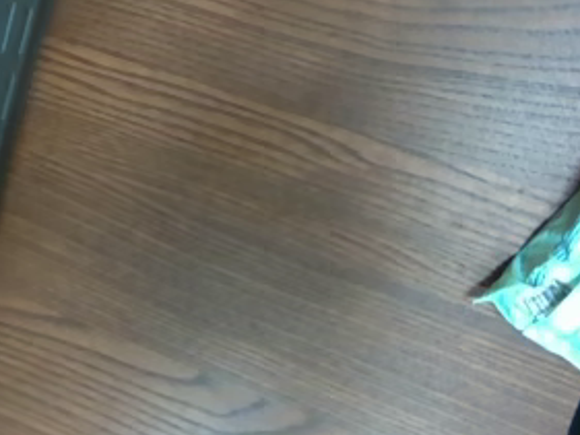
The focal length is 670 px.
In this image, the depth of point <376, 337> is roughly 15.3 inches.
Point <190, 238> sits 15.5 inches from the camera.
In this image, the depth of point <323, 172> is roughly 14.9 inches.
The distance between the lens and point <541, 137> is 14.3 inches.
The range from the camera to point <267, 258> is 15.3 inches.
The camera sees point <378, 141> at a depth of 14.7 inches.
